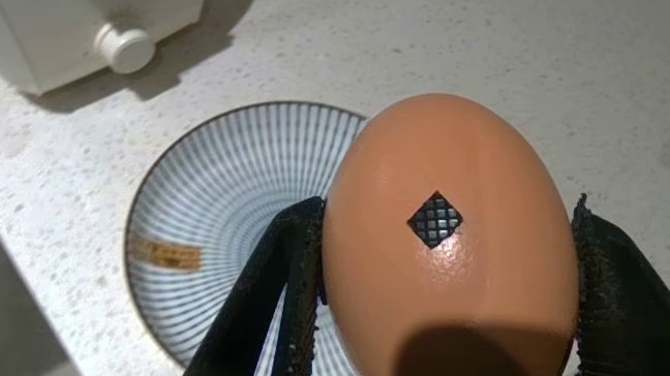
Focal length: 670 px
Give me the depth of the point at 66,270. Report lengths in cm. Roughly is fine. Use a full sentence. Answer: The distance from the camera to the point at 66,270 is 38 cm.
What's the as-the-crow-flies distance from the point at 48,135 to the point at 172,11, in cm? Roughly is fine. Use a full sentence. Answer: As the crow flies, the point at 48,135 to the point at 172,11 is 11 cm.
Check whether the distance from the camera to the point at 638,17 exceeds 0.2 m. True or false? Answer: true
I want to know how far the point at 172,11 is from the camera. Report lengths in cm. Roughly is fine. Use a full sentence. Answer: The range from the camera to the point at 172,11 is 41 cm.
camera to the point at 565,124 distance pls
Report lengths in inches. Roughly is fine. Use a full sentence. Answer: The range from the camera to the point at 565,124 is 18 in.
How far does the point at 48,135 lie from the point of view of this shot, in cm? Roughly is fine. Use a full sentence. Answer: Looking through the camera, the point at 48,135 is about 42 cm away.
